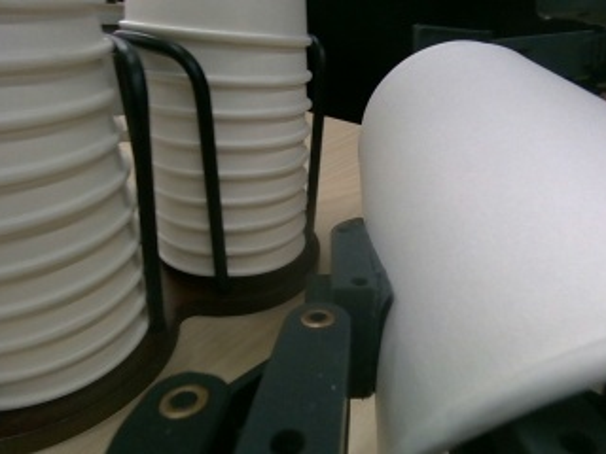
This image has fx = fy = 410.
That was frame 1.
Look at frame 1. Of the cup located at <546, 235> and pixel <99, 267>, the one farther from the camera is pixel <99, 267>.
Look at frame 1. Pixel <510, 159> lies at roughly 2.9 inches from the camera.
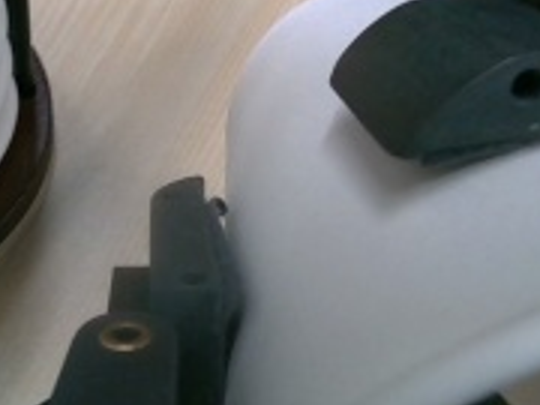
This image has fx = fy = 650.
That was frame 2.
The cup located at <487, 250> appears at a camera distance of 2.5 inches.
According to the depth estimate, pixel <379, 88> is 2.9 inches from the camera.
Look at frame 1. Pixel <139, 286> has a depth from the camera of 7.0 inches.
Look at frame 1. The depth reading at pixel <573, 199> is 2.4 inches.
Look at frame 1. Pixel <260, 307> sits 8.6 inches from the camera.
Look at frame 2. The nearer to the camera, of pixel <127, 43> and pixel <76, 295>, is pixel <76, 295>.
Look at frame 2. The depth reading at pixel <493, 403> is 2.6 inches.
